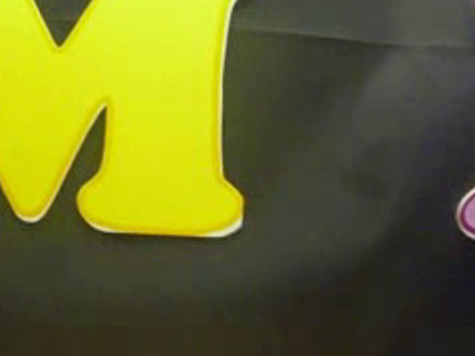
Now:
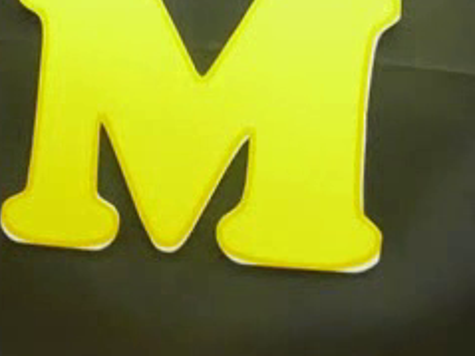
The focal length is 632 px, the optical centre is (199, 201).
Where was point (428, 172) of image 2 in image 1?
[290, 135]
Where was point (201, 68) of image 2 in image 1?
[58, 39]
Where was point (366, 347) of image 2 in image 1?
[236, 314]
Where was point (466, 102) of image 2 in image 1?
[327, 66]
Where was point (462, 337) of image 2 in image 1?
[333, 301]
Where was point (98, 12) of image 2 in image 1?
out of view
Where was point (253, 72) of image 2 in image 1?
[109, 41]
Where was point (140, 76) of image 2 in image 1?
out of view
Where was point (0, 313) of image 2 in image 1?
out of view
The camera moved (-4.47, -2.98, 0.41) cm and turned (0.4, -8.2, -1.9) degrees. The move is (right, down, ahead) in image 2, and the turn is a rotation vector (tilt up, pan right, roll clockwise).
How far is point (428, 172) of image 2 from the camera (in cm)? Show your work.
In image 1: (290, 135)
Lens distortion: too large to triangulate
Depth by eye ~ 54.3 cm
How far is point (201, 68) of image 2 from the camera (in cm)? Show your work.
In image 1: (58, 39)
Lens distortion: too large to triangulate
Depth by eye ~ 56.5 cm
